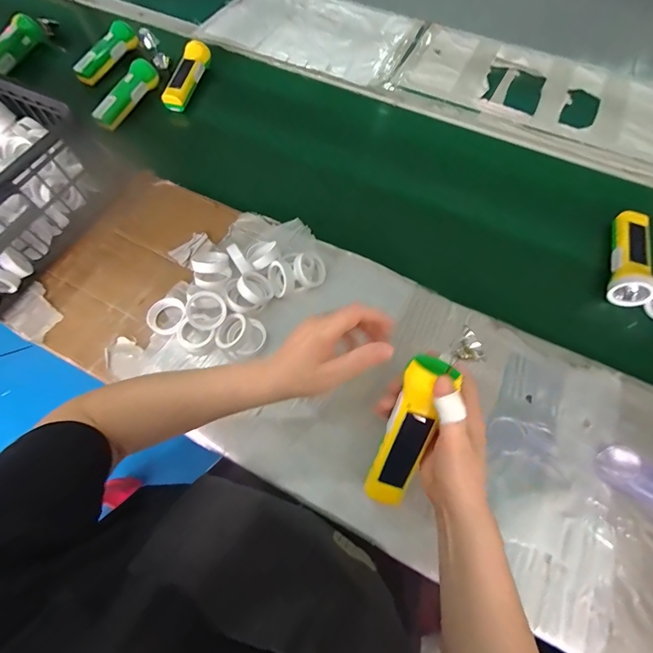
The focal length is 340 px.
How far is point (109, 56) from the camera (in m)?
0.723
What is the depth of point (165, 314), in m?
0.481
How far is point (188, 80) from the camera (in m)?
0.682
